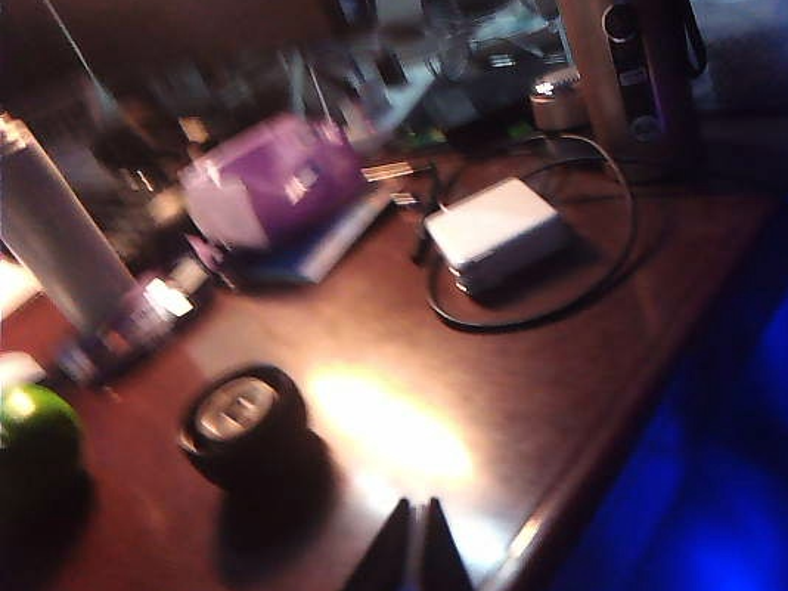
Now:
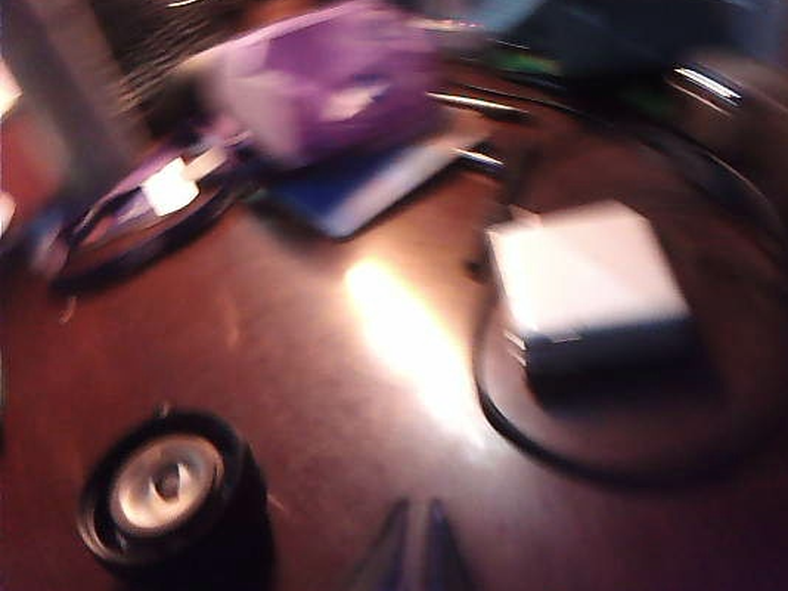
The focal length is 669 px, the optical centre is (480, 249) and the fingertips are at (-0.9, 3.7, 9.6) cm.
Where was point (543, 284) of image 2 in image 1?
[463, 234]
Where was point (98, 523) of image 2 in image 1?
[192, 438]
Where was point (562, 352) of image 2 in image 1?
[485, 268]
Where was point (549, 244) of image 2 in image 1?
[463, 214]
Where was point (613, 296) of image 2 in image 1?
[510, 223]
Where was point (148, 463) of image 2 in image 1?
[218, 403]
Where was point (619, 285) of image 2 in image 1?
[512, 217]
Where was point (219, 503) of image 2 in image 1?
[277, 405]
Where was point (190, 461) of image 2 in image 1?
[249, 396]
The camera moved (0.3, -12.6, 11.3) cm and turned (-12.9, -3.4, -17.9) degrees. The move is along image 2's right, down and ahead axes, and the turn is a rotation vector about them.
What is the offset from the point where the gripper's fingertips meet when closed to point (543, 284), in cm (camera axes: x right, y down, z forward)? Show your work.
In image 1: (463, 234)
Lens distortion: small
Corrected for the turn = (463, 234) rotated by (12.9, 3.4, 17.9) degrees = (532, 84)
Parallax in y = 84 - 284 = -200 px
Pixels from centre = 84 - 249 = -165 px
Depth = (focal length × move down - pixels from centre × move ahead) / parallax = (669 × (-12.6) - (-165) × 11.3) / (-200) = (-8429.4 - (-1864.5)) / (-200) = -6564.9 / (-200) = 32.8 cm
Right of the camera = (x - centre x) × depth / focal length = (543 - 480) × 32.8 / 669 = 3.1 cm
Down from the camera = (y - centre y) × depth / focal length = (284 - 249) × 32.8 / 669 = 1.7 cm
From the fingertips = (right, down, depth) - fingertips = (3.1, 1.7, 32.8) - (-0.9, 3.7, 9.6) = (4.0, -2.0, 23.2) cm
Between the fingers? no
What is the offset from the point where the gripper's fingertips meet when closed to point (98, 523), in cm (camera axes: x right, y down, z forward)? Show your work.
In image 1: (192, 438)
Lens distortion: small
Corrected for the turn = (192, 438) rotated by (12.9, 3.4, 17.9) degrees = (224, 196)
Parallax in y = 196 - 523 = -327 px
Pixels from centre = 196 - 249 = -53 px
Depth = (focal length × move down - pixels from centre × move ahead) / parallax = (669 × (-12.6) - (-53) × 11.3) / (-327) = (-8429.4 - (-598.9)) / (-327) = -7830.5 / (-327) = 23.9 cm
Right of the camera = (x - centre x) × depth / focal length = (98 - 480) × 23.9 / 669 = -13.6 cm
Down from the camera = (y - centre y) × depth / focal length = (523 - 249) × 23.9 / 669 = 9.8 cm
From the fingertips = (right, down, depth) - fingertips = (-13.6, 9.8, 23.9) - (-0.9, 3.7, 9.6) = (-12.7, 6.1, 14.3) cm
Between the fingers? no
